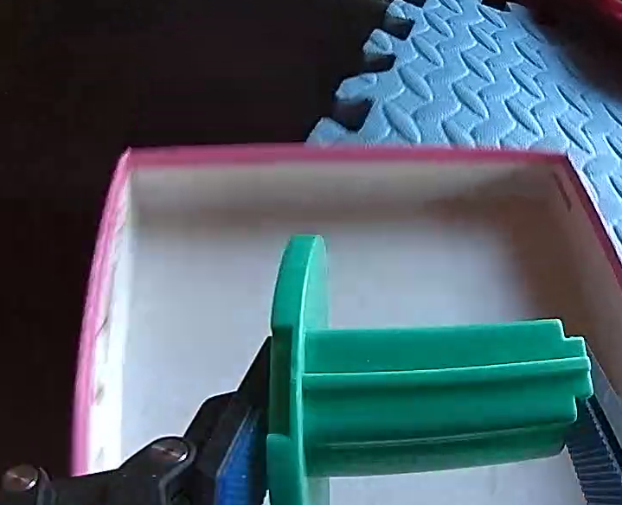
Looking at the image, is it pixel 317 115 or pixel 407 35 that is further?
pixel 407 35

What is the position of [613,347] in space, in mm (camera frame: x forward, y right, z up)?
(175, 112, -38)

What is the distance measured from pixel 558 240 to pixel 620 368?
63 millimetres

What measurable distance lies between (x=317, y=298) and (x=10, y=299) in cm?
16.3

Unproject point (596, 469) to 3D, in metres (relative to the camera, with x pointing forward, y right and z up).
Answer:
(0.079, 0.048, -0.040)

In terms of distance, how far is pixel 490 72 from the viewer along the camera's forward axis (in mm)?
291

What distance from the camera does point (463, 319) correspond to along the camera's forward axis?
0.194 meters

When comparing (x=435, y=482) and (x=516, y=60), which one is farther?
(x=516, y=60)

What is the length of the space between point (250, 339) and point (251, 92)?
0.497 ft

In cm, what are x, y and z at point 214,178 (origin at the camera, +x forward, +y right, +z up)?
(20.4, -3.8, 2.8)

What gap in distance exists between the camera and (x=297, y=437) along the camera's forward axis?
87mm

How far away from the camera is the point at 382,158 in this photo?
20.6 centimetres

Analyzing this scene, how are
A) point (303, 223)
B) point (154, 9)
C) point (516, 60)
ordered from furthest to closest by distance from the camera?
point (154, 9) > point (516, 60) > point (303, 223)

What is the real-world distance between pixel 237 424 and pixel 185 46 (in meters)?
0.279

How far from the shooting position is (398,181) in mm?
212

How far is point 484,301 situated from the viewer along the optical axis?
0.651 ft

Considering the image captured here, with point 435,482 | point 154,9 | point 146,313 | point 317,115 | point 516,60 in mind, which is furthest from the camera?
point 154,9

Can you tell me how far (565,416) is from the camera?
87 mm

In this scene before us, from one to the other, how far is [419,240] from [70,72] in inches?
9.42

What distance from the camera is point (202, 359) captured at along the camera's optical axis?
0.598 feet

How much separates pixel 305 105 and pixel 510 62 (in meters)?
0.136

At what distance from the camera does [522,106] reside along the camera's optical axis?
0.900 ft

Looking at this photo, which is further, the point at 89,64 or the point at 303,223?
the point at 89,64
